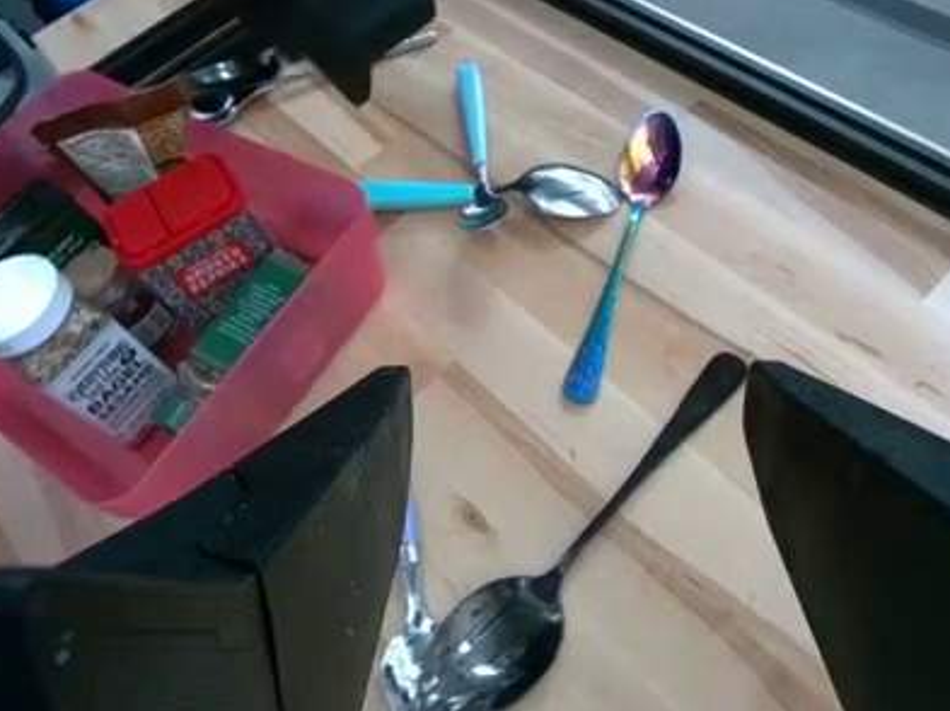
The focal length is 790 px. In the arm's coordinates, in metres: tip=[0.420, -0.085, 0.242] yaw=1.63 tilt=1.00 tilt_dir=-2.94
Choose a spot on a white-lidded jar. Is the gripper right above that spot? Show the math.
White-lidded jar: at (18, 303)
Spot straight below the gripper: (683, 684)
Offset right in the picture ~ -0.253 m
Offset up in the picture ~ 0.131 m
Picture right, in the arm's axes = (cos(yaw), sin(yaw)) = (cos(1.63), sin(1.63)) = (-0.059, 0.998)
Picture up, in the arm's axes = (-sin(yaw), cos(yaw)) = (-0.998, -0.059)
Move = offset right * picture right + offset up * picture up = -0.253 * (-0.059, 0.998) + 0.131 * (-0.998, -0.059) = (-0.116, -0.260) m
Goal = tip + move = (0.420, -0.085) + (-0.116, -0.260) = (0.304, -0.345) m
Length of the move = sqrt((-0.116)**2 + (-0.260)**2) = 0.285 m
Lined up (within 0.02 m)? 0.285 >= 0.02, so no
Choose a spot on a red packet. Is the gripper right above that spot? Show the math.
Red packet: at (199, 247)
Spot straight below the gripper: (683, 684)
Offset right in the picture ~ -0.205 m
Offset up in the picture ~ 0.181 m
Picture right, in the arm's axes = (cos(yaw), sin(yaw)) = (cos(1.63), sin(1.63)) = (-0.059, 0.998)
Picture up, in the arm's axes = (-sin(yaw), cos(yaw)) = (-0.998, -0.059)
Move = offset right * picture right + offset up * picture up = -0.205 * (-0.059, 0.998) + 0.181 * (-0.998, -0.059) = (-0.169, -0.215) m
Goal = tip + move = (0.420, -0.085) + (-0.169, -0.215) = (0.251, -0.300) m
Length of the move = sqrt((-0.169)**2 + (-0.215)**2) = 0.273 m
Lined up (within 0.02 m)? 0.273 >= 0.02, so no
